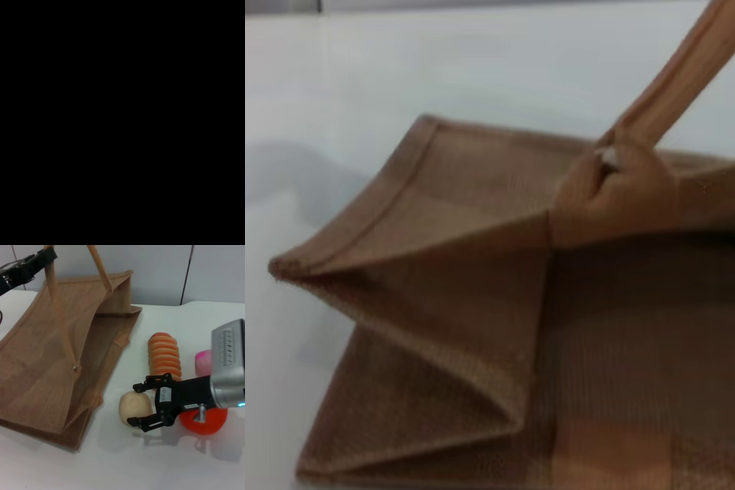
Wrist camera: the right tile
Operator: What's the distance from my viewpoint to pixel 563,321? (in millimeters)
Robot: It's 333mm away.
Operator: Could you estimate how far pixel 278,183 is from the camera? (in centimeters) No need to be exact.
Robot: Pixel 278,183 sits about 45cm away.
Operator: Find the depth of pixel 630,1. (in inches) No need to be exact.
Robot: Close to 31in.
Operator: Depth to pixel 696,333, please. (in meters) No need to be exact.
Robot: The depth is 0.33m.
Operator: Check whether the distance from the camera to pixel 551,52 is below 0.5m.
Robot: no
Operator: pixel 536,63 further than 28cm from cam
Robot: yes
